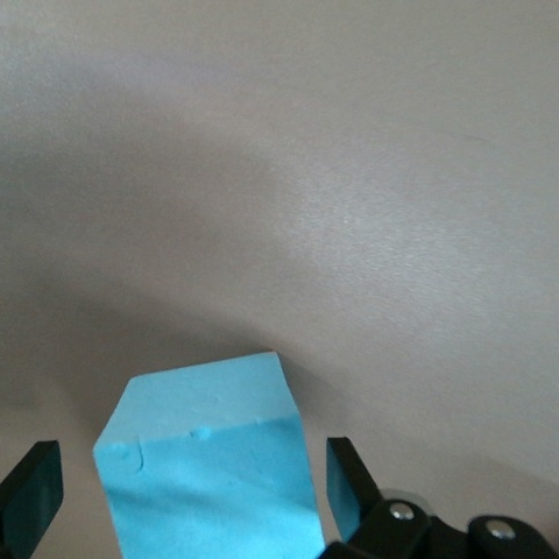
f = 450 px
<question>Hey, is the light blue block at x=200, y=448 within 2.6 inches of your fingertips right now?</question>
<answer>yes</answer>
